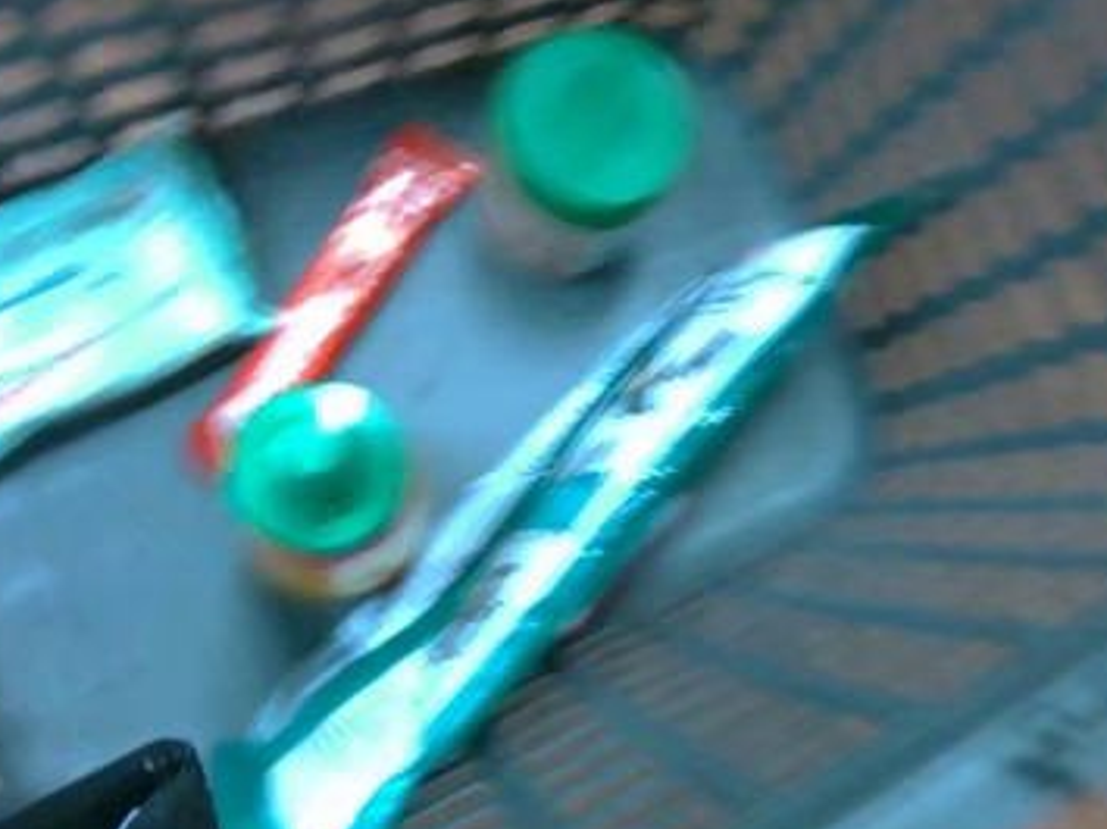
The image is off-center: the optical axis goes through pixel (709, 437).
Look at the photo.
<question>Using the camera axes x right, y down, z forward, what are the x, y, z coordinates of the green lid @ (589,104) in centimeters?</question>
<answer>(-3.9, -11.0, 33.7)</answer>
